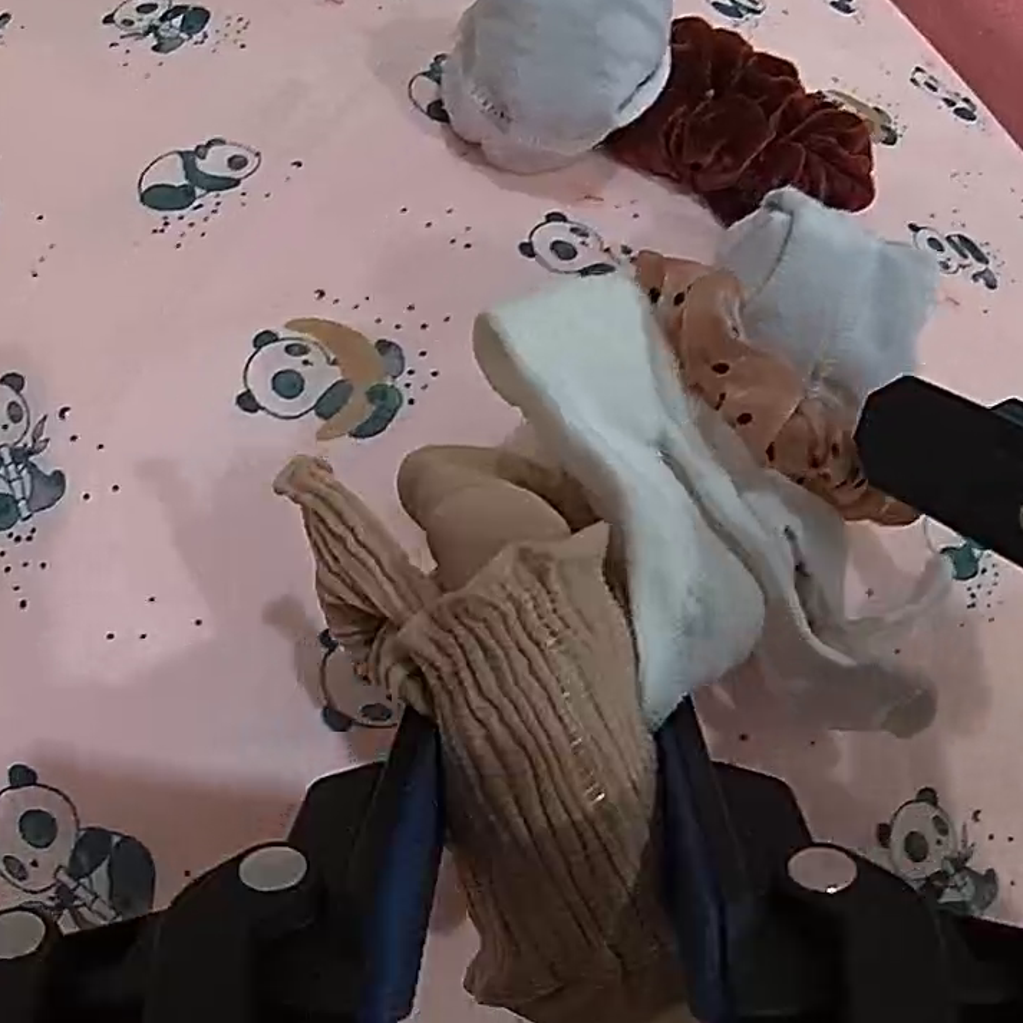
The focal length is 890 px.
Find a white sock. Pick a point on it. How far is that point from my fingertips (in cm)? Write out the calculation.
Where the fingertips would meet: at (554, 708), depth ≈ 13.1 cm
White sock: at (834, 299), depth ≈ 18.5 cm
Forward = object depth - fingertip depth = 18.5 - 13.1 = 5.4 cm
Right of the fingertips ≈ 6.2 cm
Down from the fingertips ≈ -7.4 cm
Straight-line distance = √(forward² + right² + down²) = √(5.4² + 6.2² + (-7.4)²) = 11.1 cm
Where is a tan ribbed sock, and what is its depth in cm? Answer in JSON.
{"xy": [522, 667], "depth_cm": 10.0}
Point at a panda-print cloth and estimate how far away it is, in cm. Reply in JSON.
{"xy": [20, 629], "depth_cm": 14.0}
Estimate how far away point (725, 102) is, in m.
0.229
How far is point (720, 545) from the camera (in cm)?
11.7
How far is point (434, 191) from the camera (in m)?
0.216
